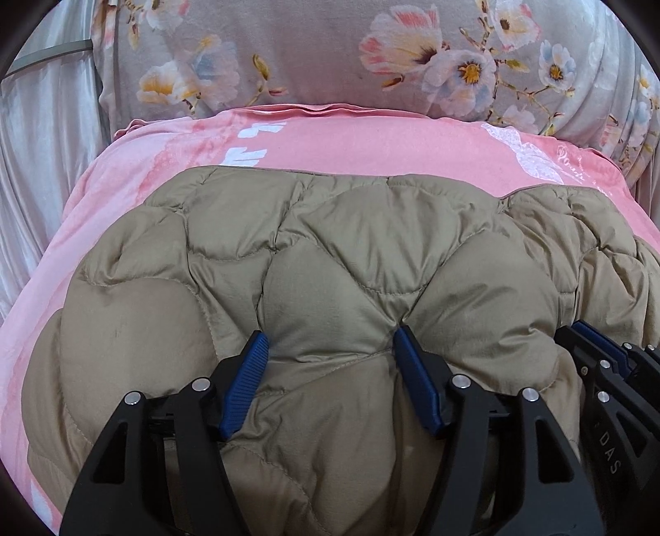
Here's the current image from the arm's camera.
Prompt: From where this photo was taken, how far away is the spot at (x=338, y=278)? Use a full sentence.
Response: The distance from the camera to the spot at (x=338, y=278) is 0.119 metres.

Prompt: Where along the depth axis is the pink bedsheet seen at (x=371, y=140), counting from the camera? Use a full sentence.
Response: The pink bedsheet seen at (x=371, y=140) is at a depth of 0.399 metres.

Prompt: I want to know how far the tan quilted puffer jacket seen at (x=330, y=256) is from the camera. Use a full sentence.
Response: The tan quilted puffer jacket seen at (x=330, y=256) is at a depth of 0.127 metres.

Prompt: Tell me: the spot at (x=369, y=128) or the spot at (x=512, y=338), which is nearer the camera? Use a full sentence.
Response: Of the two, the spot at (x=369, y=128) and the spot at (x=512, y=338), the one nearest the camera is the spot at (x=512, y=338).

